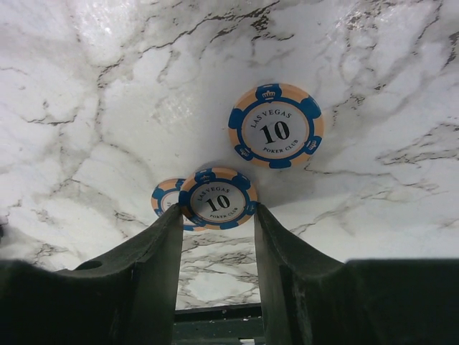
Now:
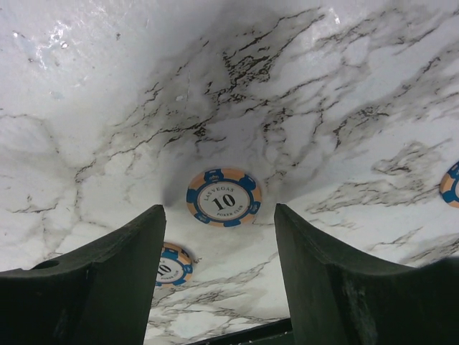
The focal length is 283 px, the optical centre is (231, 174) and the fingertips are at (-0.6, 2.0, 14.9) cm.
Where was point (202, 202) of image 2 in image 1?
[248, 131]
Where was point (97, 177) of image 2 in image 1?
[124, 83]
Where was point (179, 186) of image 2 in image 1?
[223, 105]
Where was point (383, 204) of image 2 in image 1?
out of view
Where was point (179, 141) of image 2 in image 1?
[231, 35]
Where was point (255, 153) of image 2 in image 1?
[327, 65]
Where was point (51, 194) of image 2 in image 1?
[70, 102]
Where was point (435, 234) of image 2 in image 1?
out of view
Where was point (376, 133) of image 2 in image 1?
out of view
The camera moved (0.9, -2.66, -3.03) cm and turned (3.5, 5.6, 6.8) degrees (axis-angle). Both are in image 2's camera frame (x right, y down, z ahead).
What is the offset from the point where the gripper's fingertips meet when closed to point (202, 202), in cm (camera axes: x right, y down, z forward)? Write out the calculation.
In image 1: (248, 131)
Lens distortion: small
With the camera's turn undone = (248, 131) rotated by (-3.5, -5.6, -6.8) degrees = (216, 148)
Shift in y = 148 - 202 = -54 px
Pixels from centre = 148 - 174 = -26 px
Depth = (focal length · move down - pixels from centre · move ahead) / shift = (283 · (-2.66) - (-26) · (-3.03)) / (-54) = (-752.78 - 78.78) / (-54) = -831.56 / (-54) = 15.4 cm
Right of the camera = (x - centre x) · depth / focal length = (202 - 231) · 15.4 / 283 = -1.6 cm
Down from the camera = (y - centre y) · depth / focal length = (202 - 174) · 15.4 / 283 = 1.5 cm
Offset = (right, down, depth) - fingertips = (-1.6, 1.5, 15.4) - (-0.6, 2.0, 14.9) = (-1.0, -0.5, 0.5) cm
Would closing now pinch that exact spot? maybe
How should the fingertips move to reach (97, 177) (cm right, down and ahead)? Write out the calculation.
In image 1: (124, 83)
Lens distortion: small
With the camera's turn undone = (124, 83) rotated by (-3.5, -5.6, -6.8) degrees = (84, 113)
Shift in y = 113 - 177 = -64 px
Pixels from centre = 113 - 174 = -61 px
Depth = (focal length · move down - pixels from centre · move ahead) / shift = (283 · (-2.66) - (-61) · (-3.03)) / (-64) = (-752.78 - 184.83) / (-64) = -937.61 / (-64) = 14.7 cm
Right of the camera = (x - centre x) · depth / focal length = (97 - 231) · 14.7 / 283 = -7.0 cm
Down from the camera = (y - centre y) · depth / focal length = (177 - 174) · 14.7 / 283 = 0.2 cm
Offset = (right, down, depth) - fingertips = (-7.0, 0.2, 14.7) - (-0.6, 2.0, 14.9) = (-6.4, -1.8, -0.2) cm
Would closing now pinch that exact spot? no
